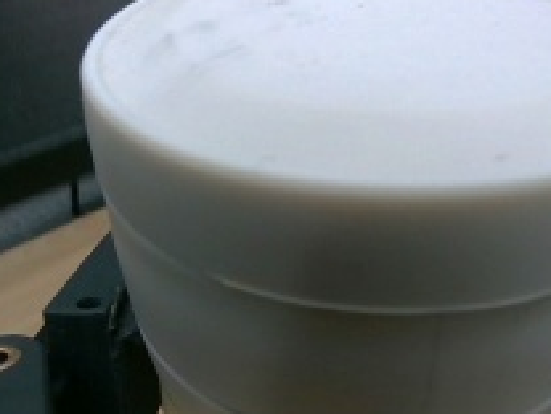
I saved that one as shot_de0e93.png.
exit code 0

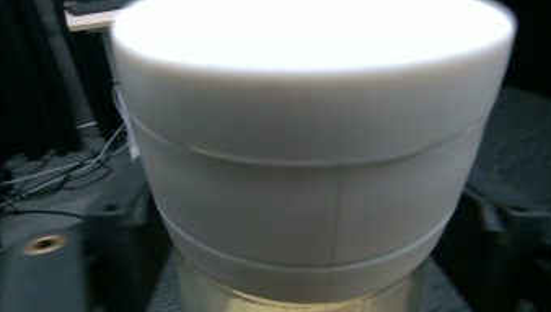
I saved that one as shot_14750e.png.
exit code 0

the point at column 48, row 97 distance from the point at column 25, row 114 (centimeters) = 17
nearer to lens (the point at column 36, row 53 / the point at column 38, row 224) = point at column 38, row 224
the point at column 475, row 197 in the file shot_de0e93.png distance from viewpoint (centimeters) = 5
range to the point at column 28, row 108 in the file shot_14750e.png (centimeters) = 206
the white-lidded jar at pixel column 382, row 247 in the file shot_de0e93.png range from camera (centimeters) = 5
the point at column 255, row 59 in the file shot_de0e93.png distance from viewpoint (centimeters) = 6
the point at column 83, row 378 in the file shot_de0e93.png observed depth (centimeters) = 8
